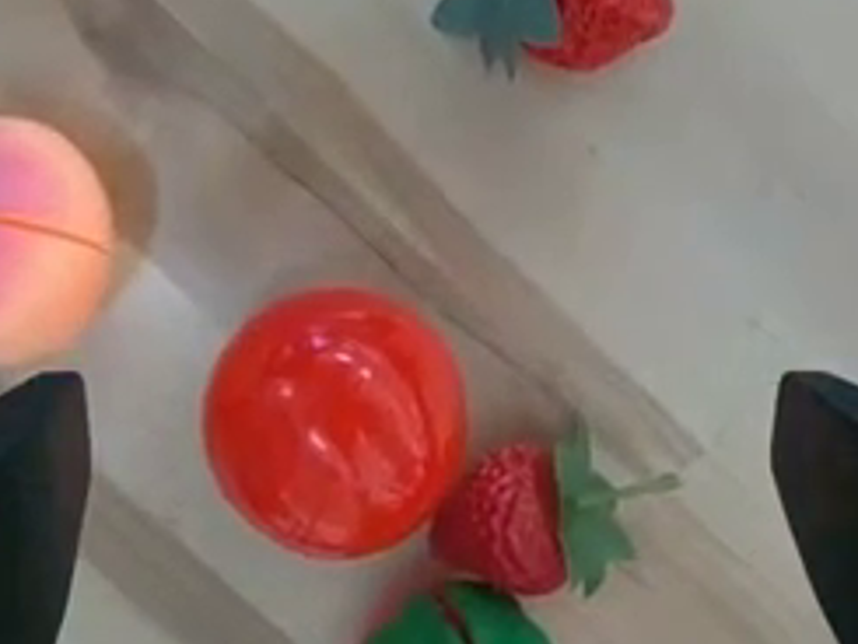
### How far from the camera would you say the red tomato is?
approx. 0.224 m

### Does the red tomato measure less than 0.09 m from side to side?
yes

